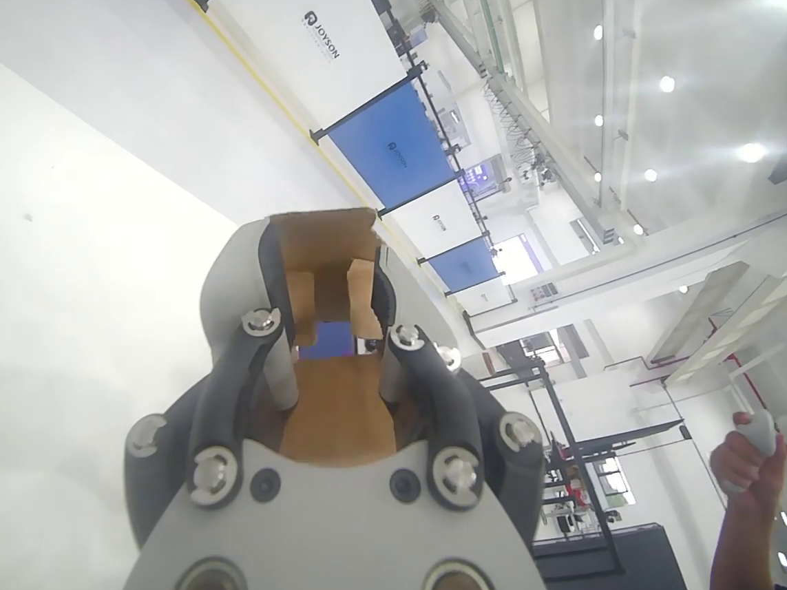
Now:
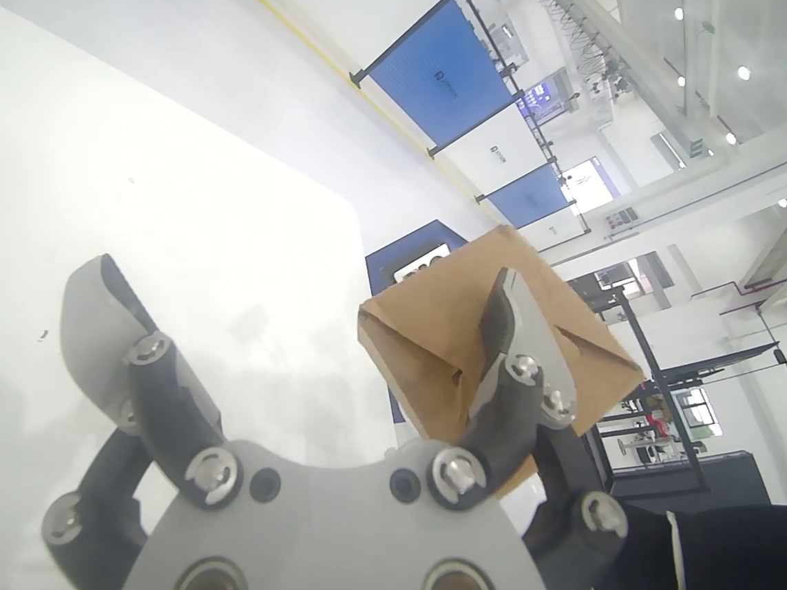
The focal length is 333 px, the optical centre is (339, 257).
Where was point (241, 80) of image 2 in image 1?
[200, 119]
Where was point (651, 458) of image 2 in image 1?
[570, 528]
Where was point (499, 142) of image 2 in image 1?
[441, 212]
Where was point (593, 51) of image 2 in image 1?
[525, 143]
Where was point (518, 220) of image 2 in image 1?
[455, 285]
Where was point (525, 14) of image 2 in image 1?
[470, 104]
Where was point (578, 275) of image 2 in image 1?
[506, 341]
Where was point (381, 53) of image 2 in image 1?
[341, 117]
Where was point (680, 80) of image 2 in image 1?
[597, 176]
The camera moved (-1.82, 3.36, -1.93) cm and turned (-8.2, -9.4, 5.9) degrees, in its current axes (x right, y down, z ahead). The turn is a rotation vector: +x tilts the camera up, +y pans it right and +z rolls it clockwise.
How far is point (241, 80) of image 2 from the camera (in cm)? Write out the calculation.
Match in image 1: (200, 119)
Lens distortion: small
Corrected for the turn = (200, 119) rotated by (8.2, 9.4, -5.9) degrees = (238, 82)
Shift in x = 238 − 241 = -3 px, too small to triangulate
Depth by eye ≈ 189.7 cm
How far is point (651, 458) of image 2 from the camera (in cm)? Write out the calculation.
Match in image 1: (570, 528)
Lens distortion: too large to triangulate
Depth by eye ≈ 419.9 cm
